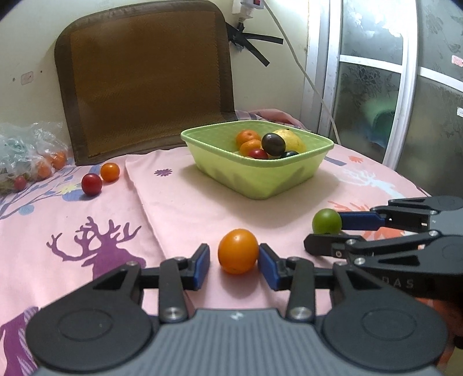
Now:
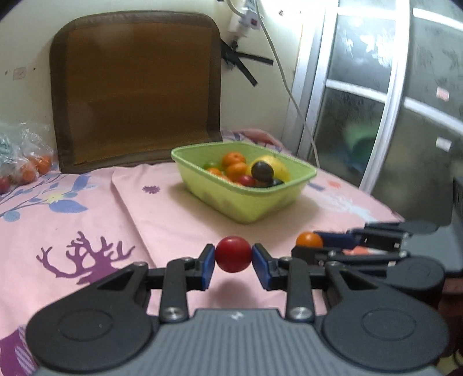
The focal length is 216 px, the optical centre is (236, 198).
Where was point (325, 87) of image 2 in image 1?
[340, 62]
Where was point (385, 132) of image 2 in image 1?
[404, 104]
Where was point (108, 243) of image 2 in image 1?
[115, 226]
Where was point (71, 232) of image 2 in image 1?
[81, 218]
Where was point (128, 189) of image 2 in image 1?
[140, 173]
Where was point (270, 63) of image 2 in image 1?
[280, 42]
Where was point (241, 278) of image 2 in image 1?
hidden
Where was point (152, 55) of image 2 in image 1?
[157, 44]
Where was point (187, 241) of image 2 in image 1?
[196, 219]
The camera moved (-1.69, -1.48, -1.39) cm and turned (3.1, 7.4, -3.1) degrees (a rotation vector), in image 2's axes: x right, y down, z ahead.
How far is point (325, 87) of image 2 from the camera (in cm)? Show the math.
Same point in image 1: (340, 62)
Lens distortion: too large to triangulate
Depth ≈ 57.1 cm
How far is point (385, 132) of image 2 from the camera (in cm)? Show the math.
Same point in image 1: (404, 104)
Lens distortion: too large to triangulate
Depth ≈ 41.5 cm
